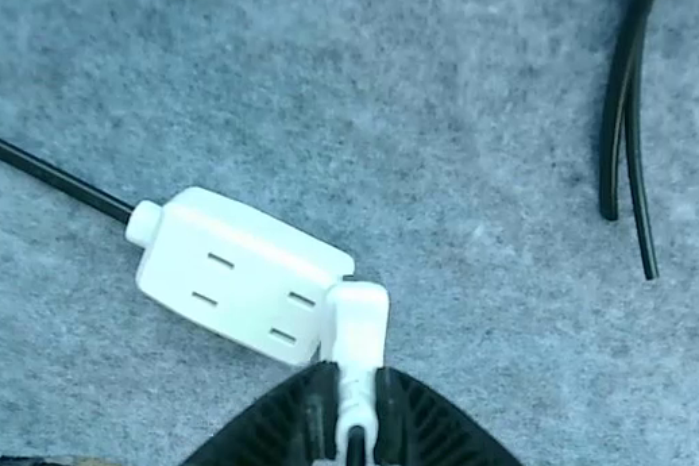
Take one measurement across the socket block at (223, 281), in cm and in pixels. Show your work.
Physical size ≈ 3.2 cm
Edge pixels: (203, 326), (257, 211)
Apparent size = √((257 − 203)² + (326 − 211)²) = 127 px
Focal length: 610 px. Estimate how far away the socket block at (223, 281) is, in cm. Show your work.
Depth = focal length × physical size / apparent size = 610 × 3.2 / 127 = 15.4 cm
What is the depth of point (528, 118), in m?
0.154
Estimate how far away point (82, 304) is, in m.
0.176
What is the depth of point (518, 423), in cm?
19.6
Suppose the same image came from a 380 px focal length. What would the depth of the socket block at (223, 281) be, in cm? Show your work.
Depth = focal length × physical size / apparent size = 380 × 3.2 / 127 = 9.6 cm
